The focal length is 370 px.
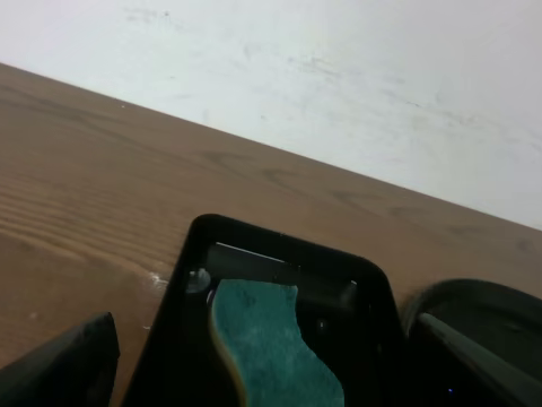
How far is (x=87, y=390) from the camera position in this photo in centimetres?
8.2

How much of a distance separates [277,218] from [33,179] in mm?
265

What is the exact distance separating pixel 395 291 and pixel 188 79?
1.411 feet

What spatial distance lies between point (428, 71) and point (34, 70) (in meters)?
0.616

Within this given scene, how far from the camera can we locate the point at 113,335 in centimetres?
9.5

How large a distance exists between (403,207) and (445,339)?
0.544 metres

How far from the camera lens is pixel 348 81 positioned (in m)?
0.571

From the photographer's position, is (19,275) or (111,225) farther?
(111,225)

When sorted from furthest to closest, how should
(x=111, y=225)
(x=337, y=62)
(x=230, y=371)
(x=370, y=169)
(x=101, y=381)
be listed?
(x=370, y=169) > (x=337, y=62) > (x=111, y=225) > (x=230, y=371) > (x=101, y=381)

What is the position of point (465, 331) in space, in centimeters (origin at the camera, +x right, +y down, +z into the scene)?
(19.9, 13.1, 37.5)

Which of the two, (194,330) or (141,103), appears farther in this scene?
(141,103)

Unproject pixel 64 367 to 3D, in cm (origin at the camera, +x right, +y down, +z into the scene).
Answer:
(-4.1, 3.2, 7.1)

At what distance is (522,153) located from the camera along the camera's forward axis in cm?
62.5

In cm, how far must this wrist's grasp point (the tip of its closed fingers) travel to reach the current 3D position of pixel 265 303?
19.2

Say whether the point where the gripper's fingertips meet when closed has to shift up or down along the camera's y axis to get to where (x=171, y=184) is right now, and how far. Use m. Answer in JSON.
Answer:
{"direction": "up", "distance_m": 0.056}

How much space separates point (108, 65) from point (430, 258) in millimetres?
552

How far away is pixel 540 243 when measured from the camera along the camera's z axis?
0.651 m

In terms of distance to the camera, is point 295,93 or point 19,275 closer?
point 19,275

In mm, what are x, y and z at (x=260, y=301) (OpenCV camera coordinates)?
(-8, 75, 282)

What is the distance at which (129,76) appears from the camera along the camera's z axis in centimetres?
57.3

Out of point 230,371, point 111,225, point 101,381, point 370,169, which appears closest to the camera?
point 101,381

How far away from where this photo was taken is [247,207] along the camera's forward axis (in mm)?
446

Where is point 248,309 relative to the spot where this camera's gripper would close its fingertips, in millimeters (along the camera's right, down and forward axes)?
(-14, 45, 178)

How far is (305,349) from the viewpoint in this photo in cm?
26.4

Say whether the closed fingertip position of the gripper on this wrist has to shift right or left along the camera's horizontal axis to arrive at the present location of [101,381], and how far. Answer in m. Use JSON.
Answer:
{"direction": "left", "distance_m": 0.038}

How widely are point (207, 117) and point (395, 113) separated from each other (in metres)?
0.307

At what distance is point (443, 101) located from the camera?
58.3cm
